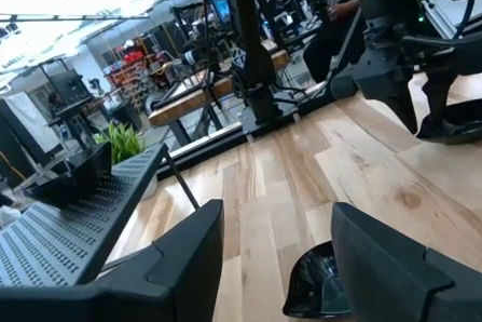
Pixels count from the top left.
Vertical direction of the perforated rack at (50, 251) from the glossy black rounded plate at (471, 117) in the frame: down
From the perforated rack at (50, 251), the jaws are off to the right as seen in the photo.
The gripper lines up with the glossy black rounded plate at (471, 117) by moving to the right.
